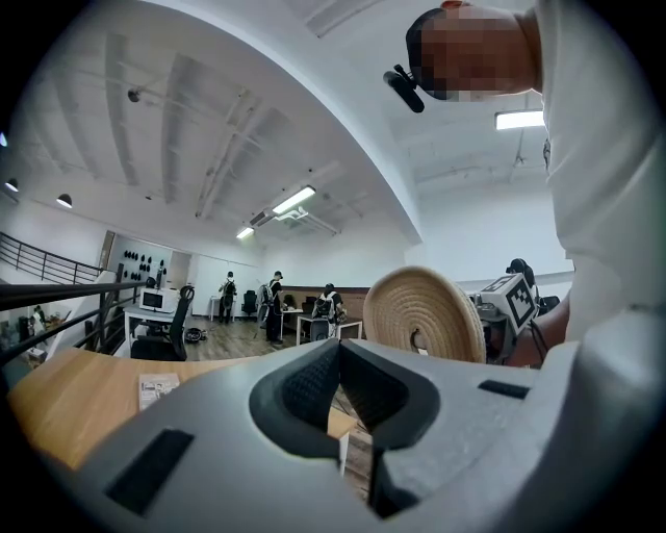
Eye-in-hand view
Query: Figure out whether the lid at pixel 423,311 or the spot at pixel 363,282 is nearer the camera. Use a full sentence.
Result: Between the spot at pixel 363,282 and the lid at pixel 423,311, the one that comes first in depth is the lid at pixel 423,311.
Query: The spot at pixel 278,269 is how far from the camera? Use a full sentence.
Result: The camera is separated from the spot at pixel 278,269 by 5.35 meters.
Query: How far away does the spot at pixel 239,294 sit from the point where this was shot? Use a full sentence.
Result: The distance from the camera to the spot at pixel 239,294 is 5.31 meters.
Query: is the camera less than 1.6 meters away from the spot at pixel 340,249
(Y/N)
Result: N.
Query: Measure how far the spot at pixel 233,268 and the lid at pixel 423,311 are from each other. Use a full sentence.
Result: The distance of the spot at pixel 233,268 from the lid at pixel 423,311 is about 6.41 meters.
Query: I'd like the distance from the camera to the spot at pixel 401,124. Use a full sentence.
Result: Seen from the camera, the spot at pixel 401,124 lies at a depth of 1.61 meters.
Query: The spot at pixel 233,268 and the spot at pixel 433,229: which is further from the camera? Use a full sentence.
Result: Of the pair the spot at pixel 233,268 and the spot at pixel 433,229, the one farther out is the spot at pixel 233,268.
